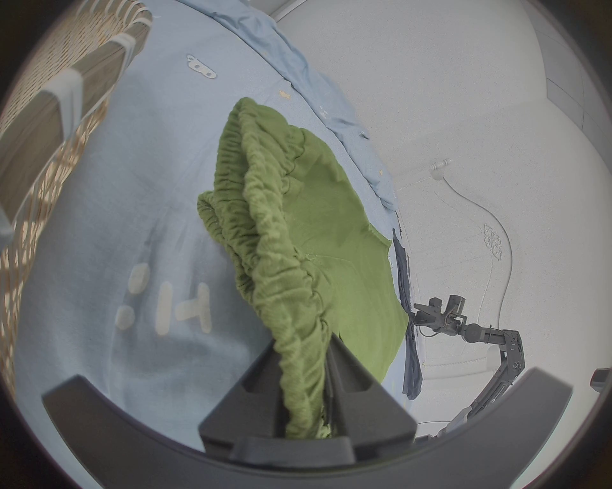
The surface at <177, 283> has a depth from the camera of 0.074 m.
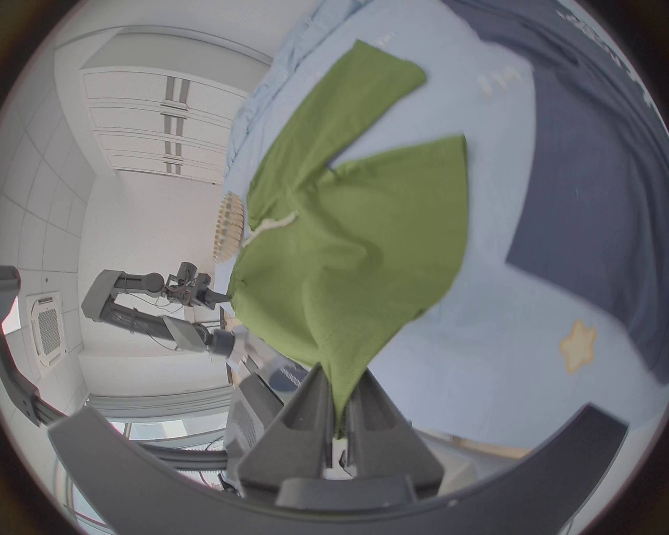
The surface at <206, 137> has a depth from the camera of 1.253 m.
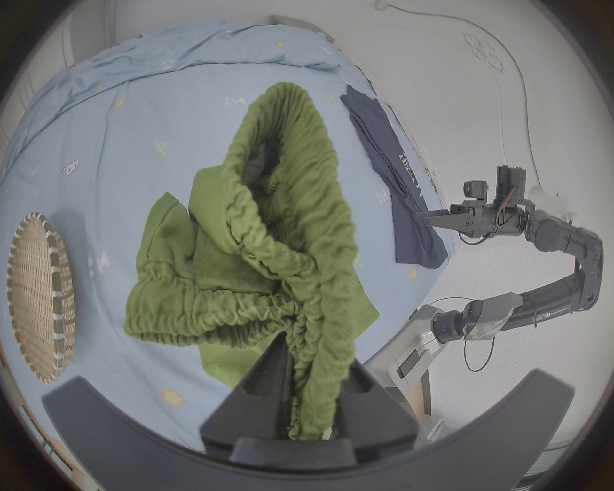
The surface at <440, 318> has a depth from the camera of 0.358 m.
